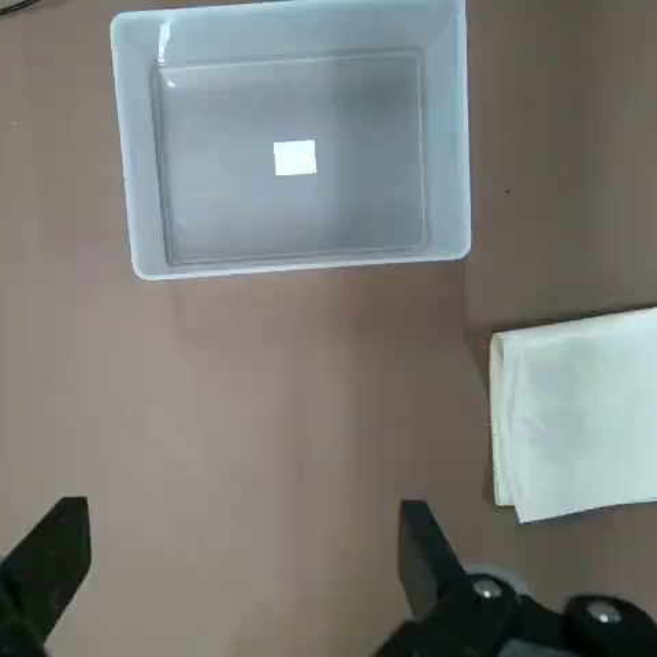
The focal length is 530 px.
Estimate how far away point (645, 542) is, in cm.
64.4
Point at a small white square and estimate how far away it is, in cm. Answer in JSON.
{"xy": [293, 156], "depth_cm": 59.0}
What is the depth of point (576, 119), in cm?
58.2
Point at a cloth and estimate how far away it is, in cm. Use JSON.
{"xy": [600, 400], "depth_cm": 60.7}
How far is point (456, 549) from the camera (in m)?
0.65
